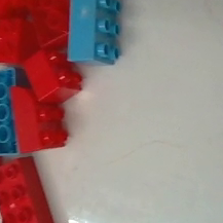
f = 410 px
Taking depth into account, the red brick near 26,208 and the surface at 213,113 are 14.4 centimeters apart.
Taking depth into account, the surface at 97,144 and the surface at 169,211 are 6.4 centimeters apart.
Taking depth into account, the surface at 60,159 and the surface at 152,94 are 8.5 centimeters apart.
Taking depth into account, the surface at 191,179 and the surface at 112,148 are 5.5 centimeters apart.
The surface at 213,113 is at a depth of 25.5 centimeters.
The camera sees the surface at 152,94 at a depth of 27.1 centimeters.
The range from the camera to the red brick near 26,208 is 29.0 centimeters.
